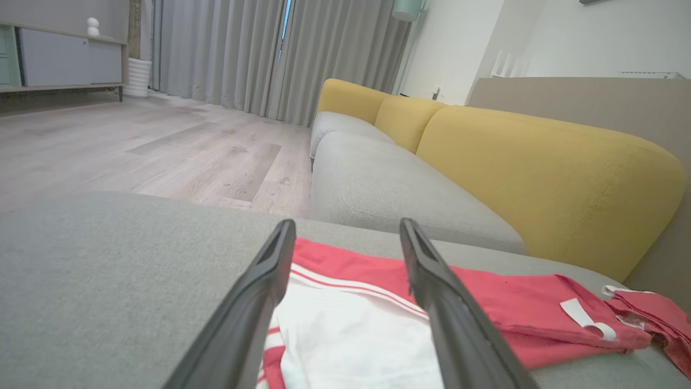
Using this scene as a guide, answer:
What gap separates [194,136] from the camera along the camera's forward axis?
1911 mm

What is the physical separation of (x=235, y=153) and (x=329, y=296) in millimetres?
1774

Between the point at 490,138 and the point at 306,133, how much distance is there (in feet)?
7.871

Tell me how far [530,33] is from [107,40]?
9.934 feet

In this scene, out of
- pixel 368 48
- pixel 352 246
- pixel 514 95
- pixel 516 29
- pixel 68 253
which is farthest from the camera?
pixel 368 48

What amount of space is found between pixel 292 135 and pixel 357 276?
2748 mm

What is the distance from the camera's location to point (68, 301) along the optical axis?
7.47 inches

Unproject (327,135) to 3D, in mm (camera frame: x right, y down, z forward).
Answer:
(-100, -396, 1483)

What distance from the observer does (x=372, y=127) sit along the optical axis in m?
2.229

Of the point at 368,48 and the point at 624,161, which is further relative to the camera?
the point at 368,48

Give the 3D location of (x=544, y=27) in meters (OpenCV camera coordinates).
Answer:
(1.240, -1.108, 1.568)

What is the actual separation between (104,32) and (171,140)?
5.401 feet

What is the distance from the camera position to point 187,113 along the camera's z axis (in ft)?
8.271

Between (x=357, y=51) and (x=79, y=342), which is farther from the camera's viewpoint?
(x=357, y=51)

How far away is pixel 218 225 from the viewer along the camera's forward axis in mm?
340

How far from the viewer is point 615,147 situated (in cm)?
62.1

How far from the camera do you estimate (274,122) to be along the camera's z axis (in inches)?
129.21

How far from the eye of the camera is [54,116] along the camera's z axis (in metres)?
1.546

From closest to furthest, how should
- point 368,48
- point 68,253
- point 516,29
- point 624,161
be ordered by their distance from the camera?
1. point 68,253
2. point 624,161
3. point 516,29
4. point 368,48

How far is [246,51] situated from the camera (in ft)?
10.416

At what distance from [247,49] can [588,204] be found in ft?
11.952

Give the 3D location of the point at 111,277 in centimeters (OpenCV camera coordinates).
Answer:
(-20.1, 6.2, 22.0)

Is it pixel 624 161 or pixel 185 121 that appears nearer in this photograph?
pixel 624 161
